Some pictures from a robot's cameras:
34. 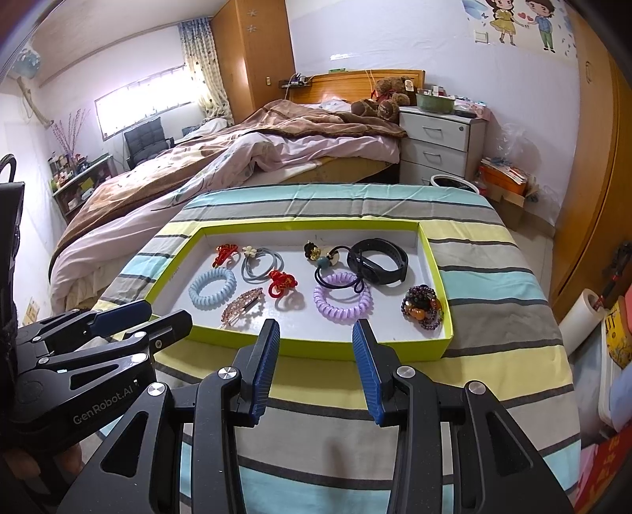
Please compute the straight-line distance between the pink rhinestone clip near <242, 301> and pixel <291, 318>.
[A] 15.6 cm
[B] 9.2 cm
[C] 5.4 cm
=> [C]
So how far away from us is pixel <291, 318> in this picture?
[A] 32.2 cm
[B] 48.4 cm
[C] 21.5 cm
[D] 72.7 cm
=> [C]
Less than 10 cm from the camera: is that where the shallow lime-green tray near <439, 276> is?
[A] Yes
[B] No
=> [B]
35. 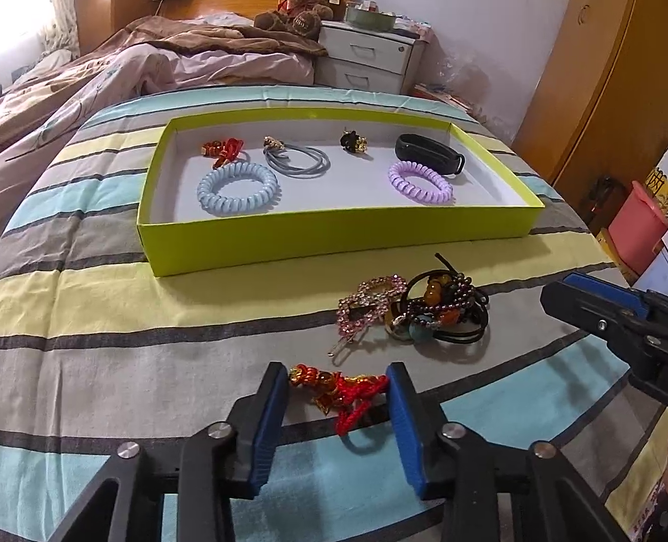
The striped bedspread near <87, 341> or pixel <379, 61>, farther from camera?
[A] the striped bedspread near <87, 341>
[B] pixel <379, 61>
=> [B]
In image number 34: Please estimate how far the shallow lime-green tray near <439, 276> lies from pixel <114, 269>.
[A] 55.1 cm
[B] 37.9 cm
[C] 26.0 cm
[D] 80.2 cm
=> [D]
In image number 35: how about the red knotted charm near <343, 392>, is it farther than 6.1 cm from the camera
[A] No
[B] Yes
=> [B]
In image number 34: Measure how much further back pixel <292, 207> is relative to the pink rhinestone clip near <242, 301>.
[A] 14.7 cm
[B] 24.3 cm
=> [A]
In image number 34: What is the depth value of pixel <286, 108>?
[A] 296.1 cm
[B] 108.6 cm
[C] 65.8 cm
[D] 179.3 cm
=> [D]
